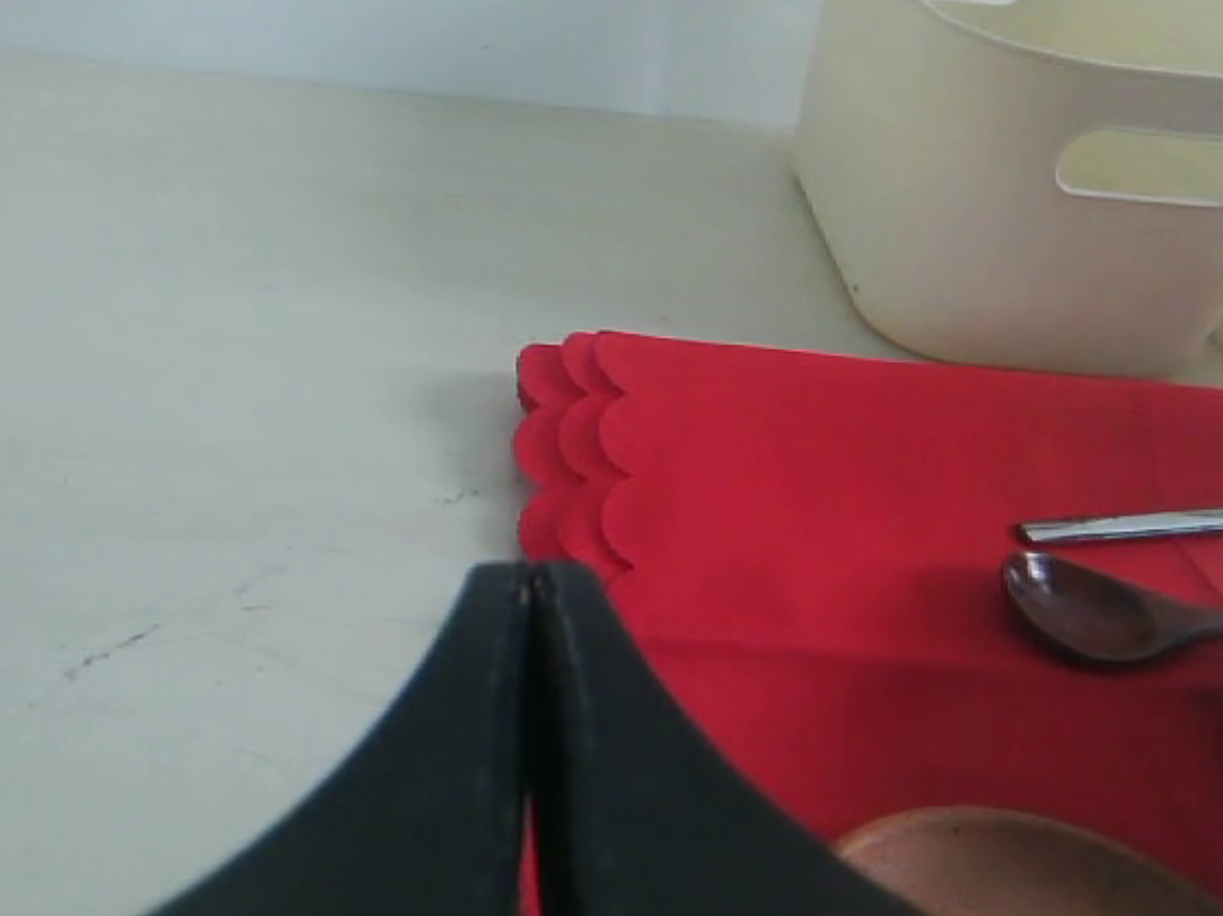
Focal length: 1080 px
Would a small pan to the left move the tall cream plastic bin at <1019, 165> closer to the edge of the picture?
yes
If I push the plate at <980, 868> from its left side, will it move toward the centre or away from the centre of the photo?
away from the centre
